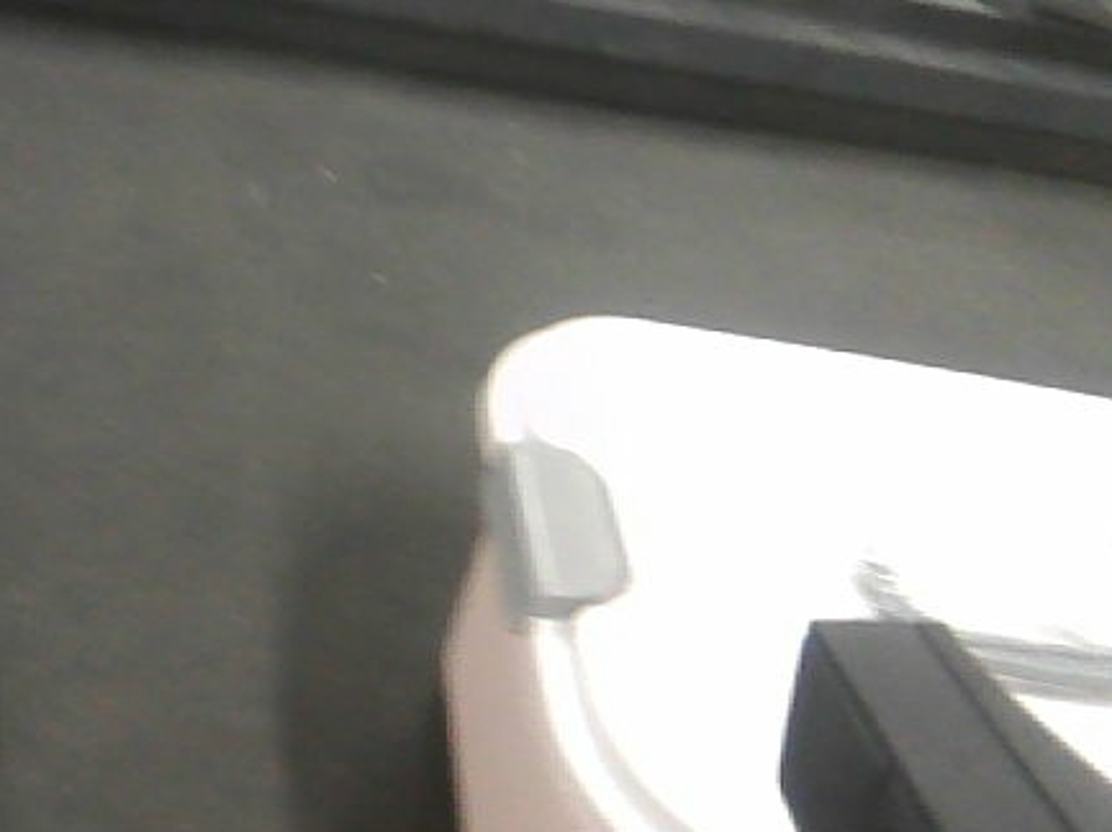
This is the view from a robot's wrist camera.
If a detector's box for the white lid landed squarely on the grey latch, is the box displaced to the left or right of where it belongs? left
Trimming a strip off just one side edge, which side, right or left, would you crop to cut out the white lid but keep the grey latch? right
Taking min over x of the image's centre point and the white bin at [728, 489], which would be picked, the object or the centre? the centre
